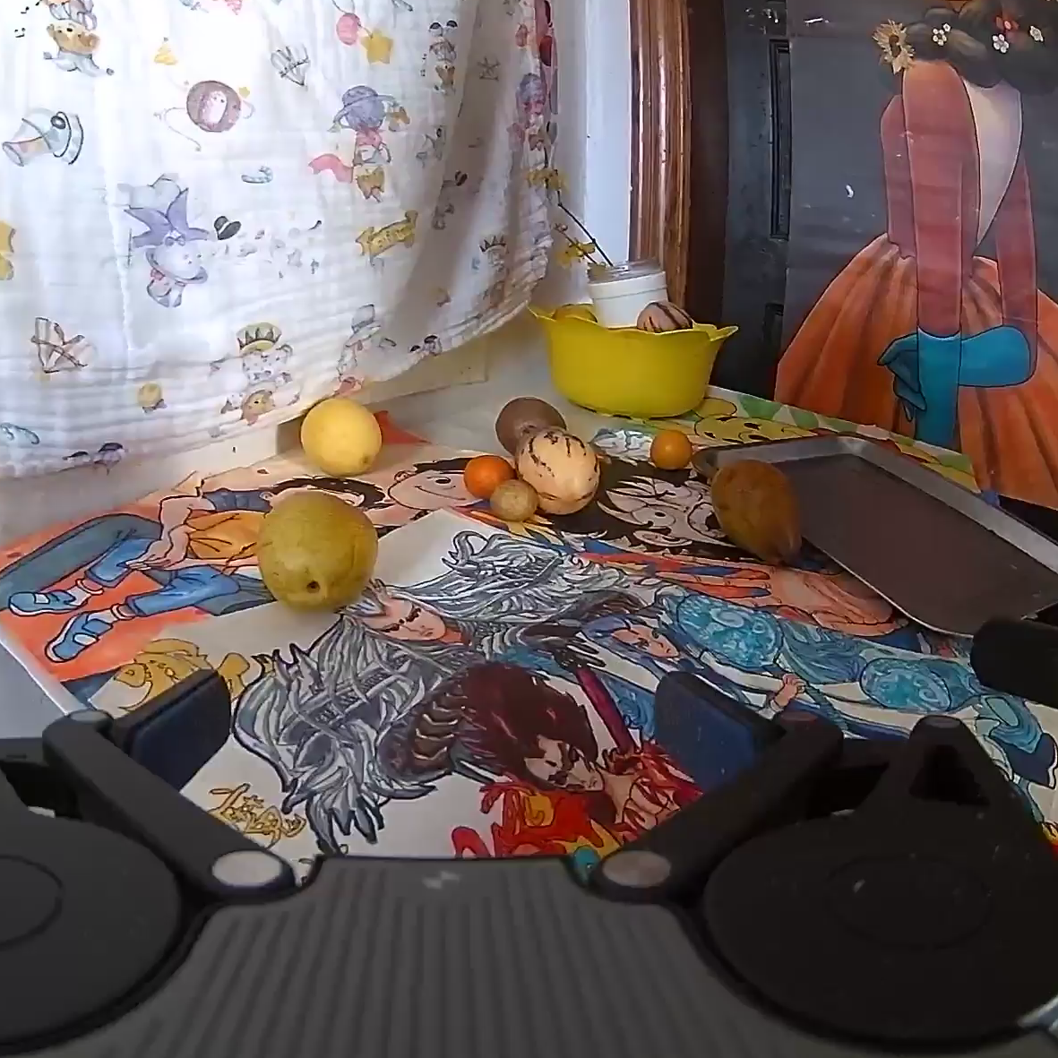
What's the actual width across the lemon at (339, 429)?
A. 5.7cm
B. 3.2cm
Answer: A
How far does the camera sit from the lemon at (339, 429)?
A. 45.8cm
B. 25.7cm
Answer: A
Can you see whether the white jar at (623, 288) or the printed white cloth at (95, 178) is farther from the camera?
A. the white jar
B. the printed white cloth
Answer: A
